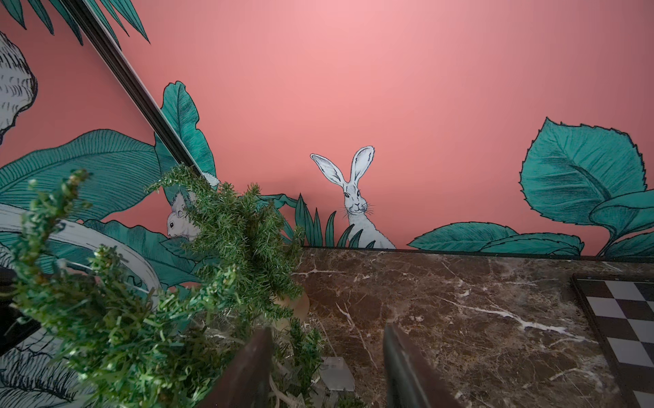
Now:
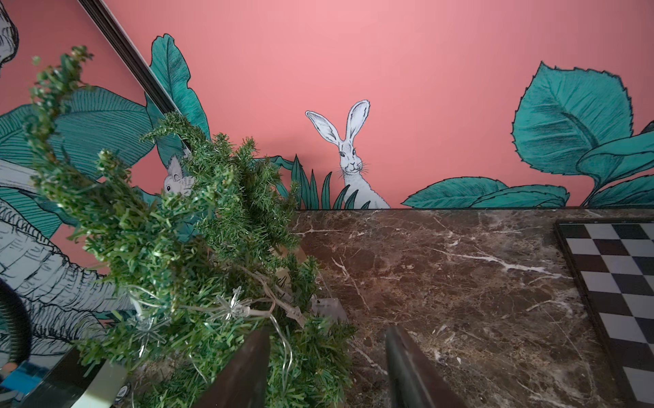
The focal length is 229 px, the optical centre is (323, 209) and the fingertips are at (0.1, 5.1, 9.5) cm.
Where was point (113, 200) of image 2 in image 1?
[104, 309]
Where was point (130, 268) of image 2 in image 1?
[117, 386]
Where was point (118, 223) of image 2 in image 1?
[107, 338]
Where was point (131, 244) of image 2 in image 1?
[120, 361]
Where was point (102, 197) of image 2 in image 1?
[92, 306]
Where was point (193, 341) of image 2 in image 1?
out of view
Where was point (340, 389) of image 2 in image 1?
out of view
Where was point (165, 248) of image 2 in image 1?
[157, 366]
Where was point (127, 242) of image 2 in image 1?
[116, 359]
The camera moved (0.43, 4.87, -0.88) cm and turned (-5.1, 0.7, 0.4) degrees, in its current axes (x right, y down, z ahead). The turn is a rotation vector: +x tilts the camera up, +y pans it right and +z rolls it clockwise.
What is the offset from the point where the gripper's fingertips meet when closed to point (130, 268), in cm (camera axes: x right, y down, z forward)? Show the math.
In image 1: (117, 386)
Lens distortion: small
With the camera's turn undone = (117, 386) rotated by (5.1, -0.7, -0.4) degrees = (126, 358)
Parallax in y = 358 − 268 = 90 px
Pixels from centre = 358 − 209 = 149 px
Depth = (focal length × move down − pixels from centre × move ahead) ÷ parallax = (229 × 4.87 − 149 × (-0.88)) ÷ 90 = (1115.23 − (-131.12)) ÷ 90 = 1246.35 ÷ 90 = 13.8 cm
Right of the camera ≈ -11.7 cm
Down from the camera ≈ 3.4 cm
Offset = (right, down, depth) − fingertips = (-11.7, 3.4, 13.8) − (0.1, 5.1, 9.5) = (-11.8, -1.7, 4.3) cm
Between the fingers? no
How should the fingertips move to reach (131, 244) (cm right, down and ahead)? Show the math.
In image 1: (120, 361)
Lens distortion: small
With the camera's turn undone = (120, 361) rotated by (5.1, -0.7, -0.4) degrees = (127, 336)
Parallax in y = 336 − 244 = 92 px
Pixels from centre = 336 − 209 = 127 px
Depth = (focal length × move down − pixels from centre × move ahead) ÷ parallax = (229 × 4.87 − 127 × (-0.88)) ÷ 92 = (1115.23 − (-111.76)) ÷ 92 = 1226.99 ÷ 92 = 13.3 cm
Right of the camera ≈ -11.1 cm
Down from the camera ≈ 1.9 cm
Offset = (right, down, depth) − fingertips = (-11.1, 1.9, 13.3) − (0.1, 5.1, 9.5) = (-11.2, -3.2, 3.8) cm
Between the fingers? no
